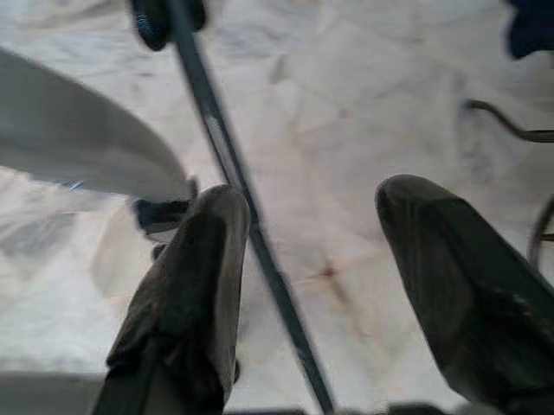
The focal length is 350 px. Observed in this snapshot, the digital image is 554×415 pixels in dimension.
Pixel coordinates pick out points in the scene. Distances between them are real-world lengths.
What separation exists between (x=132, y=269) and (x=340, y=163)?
1.923 ft

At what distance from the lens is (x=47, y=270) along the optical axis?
872mm

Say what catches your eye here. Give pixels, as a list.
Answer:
- bar (217, 121)

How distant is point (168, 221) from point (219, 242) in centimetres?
41.2

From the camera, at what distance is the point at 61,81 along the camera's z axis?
0.964 ft

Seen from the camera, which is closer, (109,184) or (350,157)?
(109,184)

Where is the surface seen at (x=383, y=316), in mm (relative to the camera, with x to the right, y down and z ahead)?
(238, 257, 792)

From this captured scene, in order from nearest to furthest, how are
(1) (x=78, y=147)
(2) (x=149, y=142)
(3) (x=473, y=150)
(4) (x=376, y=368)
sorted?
(1) (x=78, y=147) → (2) (x=149, y=142) → (4) (x=376, y=368) → (3) (x=473, y=150)

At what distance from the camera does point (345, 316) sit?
0.80 meters

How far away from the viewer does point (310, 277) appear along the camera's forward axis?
83.2 centimetres

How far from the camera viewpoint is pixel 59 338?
823 mm

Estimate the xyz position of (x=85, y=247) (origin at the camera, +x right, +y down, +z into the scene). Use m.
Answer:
(-0.485, 0.116, 0.886)

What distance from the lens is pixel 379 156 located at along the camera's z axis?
0.92 m

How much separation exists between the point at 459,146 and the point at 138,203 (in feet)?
2.69

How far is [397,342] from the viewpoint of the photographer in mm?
768

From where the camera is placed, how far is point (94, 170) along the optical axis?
12.51 inches

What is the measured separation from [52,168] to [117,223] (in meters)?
0.66

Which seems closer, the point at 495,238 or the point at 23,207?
the point at 495,238
